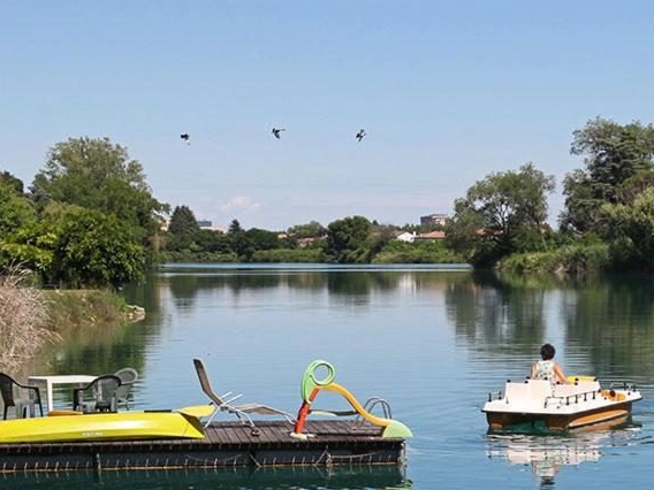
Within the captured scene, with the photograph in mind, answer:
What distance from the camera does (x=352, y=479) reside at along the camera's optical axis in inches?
773

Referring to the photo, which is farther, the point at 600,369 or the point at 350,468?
the point at 600,369

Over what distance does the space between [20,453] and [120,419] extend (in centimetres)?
172

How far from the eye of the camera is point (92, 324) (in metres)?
52.2

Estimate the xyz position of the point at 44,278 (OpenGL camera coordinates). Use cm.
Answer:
(-1586, -193, -6609)

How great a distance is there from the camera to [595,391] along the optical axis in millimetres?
24185

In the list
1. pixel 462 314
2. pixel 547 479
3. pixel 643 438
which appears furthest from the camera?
pixel 462 314

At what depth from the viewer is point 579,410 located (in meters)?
23.2

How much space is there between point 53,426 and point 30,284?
86.2 feet

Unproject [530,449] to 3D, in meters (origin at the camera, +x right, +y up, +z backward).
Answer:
(3.89, -3.91, -21.91)

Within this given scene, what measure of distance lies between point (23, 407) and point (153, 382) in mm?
11570

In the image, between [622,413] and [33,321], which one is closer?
[622,413]

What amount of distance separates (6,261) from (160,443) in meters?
48.9

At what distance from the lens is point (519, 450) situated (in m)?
21.8

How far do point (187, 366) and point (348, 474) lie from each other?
17524 mm

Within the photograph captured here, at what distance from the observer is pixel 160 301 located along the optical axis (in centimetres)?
7527

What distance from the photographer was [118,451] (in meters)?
19.7

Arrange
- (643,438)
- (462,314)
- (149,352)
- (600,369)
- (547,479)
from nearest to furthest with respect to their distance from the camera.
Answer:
(547,479), (643,438), (600,369), (149,352), (462,314)

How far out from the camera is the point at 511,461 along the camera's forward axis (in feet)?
68.3

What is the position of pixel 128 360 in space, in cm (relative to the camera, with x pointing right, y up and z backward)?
(-650, -380, -3827)

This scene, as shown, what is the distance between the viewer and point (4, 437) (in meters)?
19.7

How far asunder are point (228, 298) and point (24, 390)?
4818 cm
